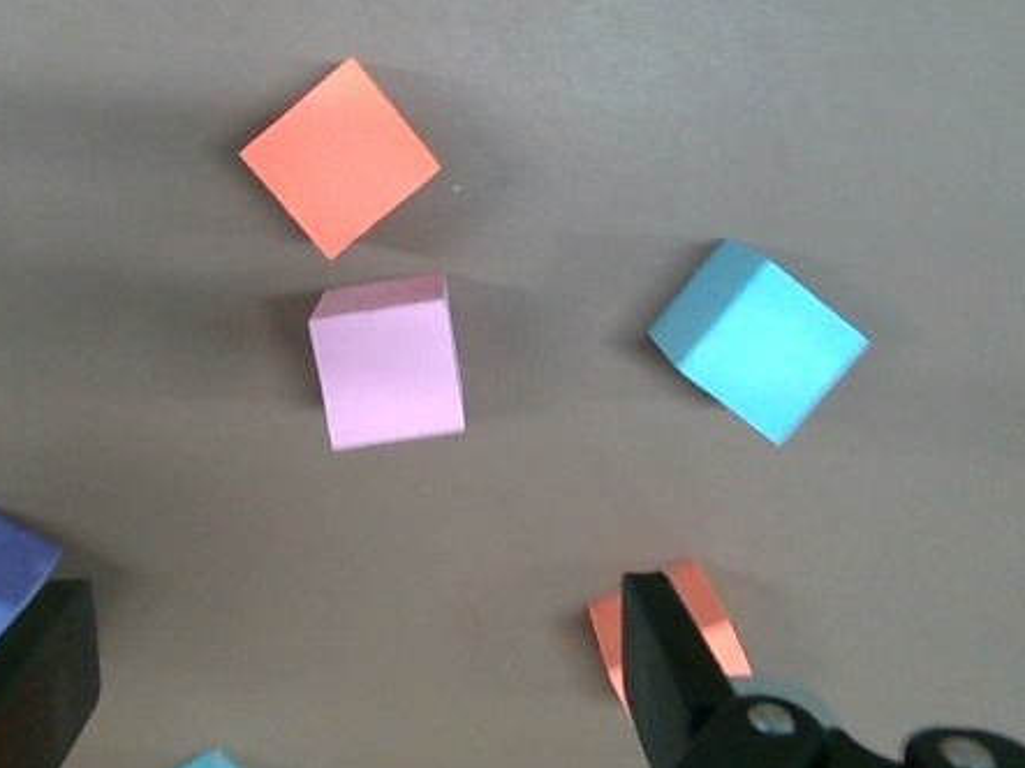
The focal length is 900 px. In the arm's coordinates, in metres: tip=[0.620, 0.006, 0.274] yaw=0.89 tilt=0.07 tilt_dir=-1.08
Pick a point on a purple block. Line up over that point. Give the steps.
Purple block: at (380, 336)
Where the gripper would land: (403, 306)
Error right in the image ≈ -0.009 m
Error up in the image ≈ -0.013 m
Image right, in the arm's axes = (cos(yaw), sin(yaw)) = (cos(0.89), sin(0.89)) = (0.629, 0.777)
Image up, in the arm's axes = (-sin(yaw), cos(yaw)) = (-0.777, 0.629)
Move = error right × image right + error up × image up = -0.009 × (0.629, 0.777) + (-0.013) × (-0.777, 0.629) = (0.004, -0.015) m
New position = tip + move = (0.620, 0.006) + (0.004, -0.015) = (0.624, -0.009) m
Length of the move = √(0.004² + (-0.015)²) = 0.016 m
Lined up already (within 0.02 m)? 0.016 < 0.02, so yes
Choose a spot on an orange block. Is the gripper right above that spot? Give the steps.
Orange block: at (338, 158)
Where the gripper would land: (403, 306)
Error right in the image ≈ -0.025 m
Error up in the image ≈ 0.063 m
Image right, in the arm's axes = (cos(yaw), sin(yaw)) = (cos(0.89), sin(0.89)) = (0.629, 0.777)
Image up, in the arm's axes = (-sin(yaw), cos(yaw)) = (-0.777, 0.629)
Move = error right × image right + error up × image up = -0.025 × (0.629, 0.777) + 0.063 × (-0.777, 0.629) = (-0.065, 0.020) m
New position = tip + move = (0.620, 0.006) + (-0.065, 0.020) = (0.555, 0.026) m
Length of the move = √((-0.065)² + 0.020²) = 0.068 m
Lined up (within 0.02 m)? 0.068 ≥ 0.02, so no
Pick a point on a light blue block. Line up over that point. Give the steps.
Light blue block: at (746, 331)
Where the gripper would land: (403, 306)
Error right in the image ≈ 0.147 m
Error up in the image ≈ -0.013 m
Image right, in the arm's axes = (cos(yaw), sin(yaw)) = (cos(0.89), sin(0.89)) = (0.629, 0.777)
Image up, in the arm's axes = (-sin(yaw), cos(yaw)) = (-0.777, 0.629)
Move = error right × image right + error up × image up = 0.147 × (0.629, 0.777) + (-0.013) × (-0.777, 0.629) = (0.103, 0.106) m
New position = tip + move = (0.620, 0.006) + (0.103, 0.106) = (0.723, 0.112) m
Length of the move = √(0.103² + 0.106²) = 0.148 m
Lined up already (within 0.02 m)? 0.148 ≥ 0.02, so no
